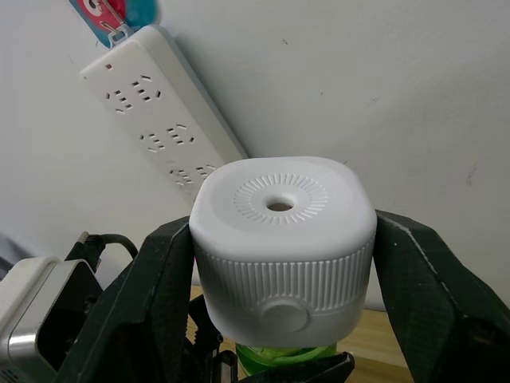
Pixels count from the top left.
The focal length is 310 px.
Would you mind estimating how wide the white mosquito repellent heater is, in metres? No need to be exact.
0.05 m
what depth is the white mosquito repellent heater at
Use metres. No need to be exact.
0.09 m
